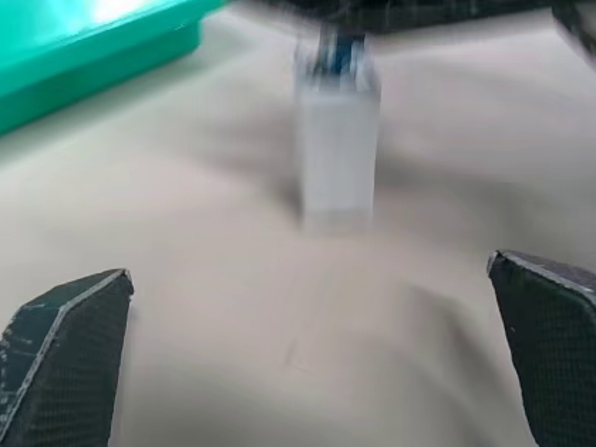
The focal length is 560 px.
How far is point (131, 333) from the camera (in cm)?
11.0
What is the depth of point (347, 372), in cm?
10.6
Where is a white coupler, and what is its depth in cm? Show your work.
Position in the image: (334, 144)
Edge pixels: (296, 130), (377, 130)
Apparent size = 377 − 296 = 81 px
Physical size ≈ 1.8 cm
Depth = focal length × physical size ÷ apparent size = 560 × 1.8 ÷ 81 = 12.4 cm
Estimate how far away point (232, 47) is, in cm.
21.3
